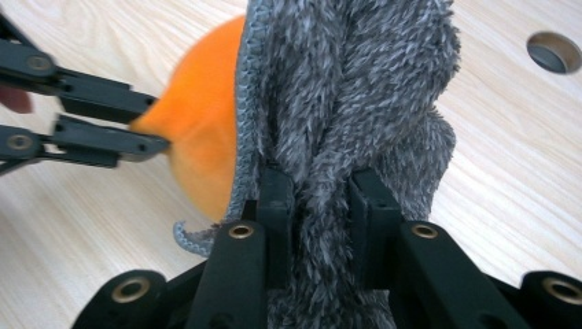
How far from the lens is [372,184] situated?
81 mm

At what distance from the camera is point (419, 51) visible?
0.264ft

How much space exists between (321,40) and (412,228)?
5.3 centimetres

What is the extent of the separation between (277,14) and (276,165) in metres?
0.041

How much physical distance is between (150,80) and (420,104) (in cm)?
23.2

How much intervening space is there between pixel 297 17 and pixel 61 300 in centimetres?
22.2

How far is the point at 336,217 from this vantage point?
3.35 inches

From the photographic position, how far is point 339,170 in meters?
0.085

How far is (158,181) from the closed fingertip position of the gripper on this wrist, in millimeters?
150

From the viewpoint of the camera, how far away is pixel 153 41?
0.868 ft

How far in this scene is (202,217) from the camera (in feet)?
0.693

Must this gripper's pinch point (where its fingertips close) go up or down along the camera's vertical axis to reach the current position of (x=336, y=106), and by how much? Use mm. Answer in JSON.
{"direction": "up", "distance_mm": 23}

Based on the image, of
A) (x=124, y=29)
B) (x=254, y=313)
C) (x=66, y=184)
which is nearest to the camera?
(x=254, y=313)

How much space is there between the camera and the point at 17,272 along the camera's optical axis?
0.193m

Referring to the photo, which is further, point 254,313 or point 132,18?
point 132,18

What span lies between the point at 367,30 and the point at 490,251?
7.80 inches

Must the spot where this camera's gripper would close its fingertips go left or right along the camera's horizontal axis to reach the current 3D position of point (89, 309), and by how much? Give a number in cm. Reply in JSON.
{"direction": "left", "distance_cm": 4.4}

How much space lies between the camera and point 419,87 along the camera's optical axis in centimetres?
8.2

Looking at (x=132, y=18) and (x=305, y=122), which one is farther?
(x=132, y=18)

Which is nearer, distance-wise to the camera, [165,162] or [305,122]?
[305,122]

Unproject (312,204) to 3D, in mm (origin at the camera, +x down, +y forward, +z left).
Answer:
(11, 84, -6)

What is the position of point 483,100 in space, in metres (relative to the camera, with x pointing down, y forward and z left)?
(-0.054, 0.253, -0.165)

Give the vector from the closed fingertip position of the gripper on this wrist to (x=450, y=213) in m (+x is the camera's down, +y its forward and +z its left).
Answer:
(0.029, 0.104, -0.108)

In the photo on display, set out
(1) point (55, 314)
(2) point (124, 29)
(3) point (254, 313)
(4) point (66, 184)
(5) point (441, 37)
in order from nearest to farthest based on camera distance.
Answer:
1. (3) point (254, 313)
2. (5) point (441, 37)
3. (1) point (55, 314)
4. (4) point (66, 184)
5. (2) point (124, 29)

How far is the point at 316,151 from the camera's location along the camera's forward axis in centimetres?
8.6

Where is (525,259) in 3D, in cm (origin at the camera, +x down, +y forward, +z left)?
(6.7, 20.6, -16.3)

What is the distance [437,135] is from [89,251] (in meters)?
0.220
